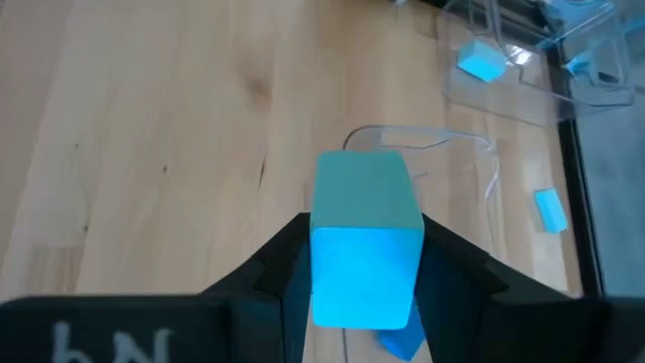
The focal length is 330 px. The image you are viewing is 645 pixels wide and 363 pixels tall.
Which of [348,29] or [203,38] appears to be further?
[348,29]

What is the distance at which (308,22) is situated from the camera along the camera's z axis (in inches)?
15.56

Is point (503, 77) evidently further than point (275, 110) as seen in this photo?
Yes

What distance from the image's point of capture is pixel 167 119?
307 millimetres

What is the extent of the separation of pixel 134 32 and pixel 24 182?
0.541 ft

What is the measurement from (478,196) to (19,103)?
0.50 meters

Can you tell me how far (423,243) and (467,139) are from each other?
1.369ft

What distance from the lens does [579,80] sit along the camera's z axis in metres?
0.54

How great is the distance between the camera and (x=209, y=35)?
0.34 metres

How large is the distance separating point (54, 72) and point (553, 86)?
69.5 cm

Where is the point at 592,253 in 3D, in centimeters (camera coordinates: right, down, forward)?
(40.5, 10.8, 48.6)

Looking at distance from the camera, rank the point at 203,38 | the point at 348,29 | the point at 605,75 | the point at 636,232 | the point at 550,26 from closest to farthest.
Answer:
the point at 203,38, the point at 348,29, the point at 605,75, the point at 550,26, the point at 636,232

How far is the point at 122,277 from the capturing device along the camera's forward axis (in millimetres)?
266

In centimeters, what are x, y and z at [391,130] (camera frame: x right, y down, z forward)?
(8.6, -6.3, 40.9)

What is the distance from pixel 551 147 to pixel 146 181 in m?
0.58

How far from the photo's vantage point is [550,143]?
0.53 m

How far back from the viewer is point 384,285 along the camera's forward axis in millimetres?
94

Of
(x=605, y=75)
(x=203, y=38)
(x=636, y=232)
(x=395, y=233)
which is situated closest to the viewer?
(x=395, y=233)

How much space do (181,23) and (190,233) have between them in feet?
0.70

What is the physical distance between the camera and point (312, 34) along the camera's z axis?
39.4 cm

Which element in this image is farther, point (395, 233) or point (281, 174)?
point (281, 174)

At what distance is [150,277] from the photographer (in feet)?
0.90

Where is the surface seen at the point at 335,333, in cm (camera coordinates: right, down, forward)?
(1.3, 15.1, 32.5)
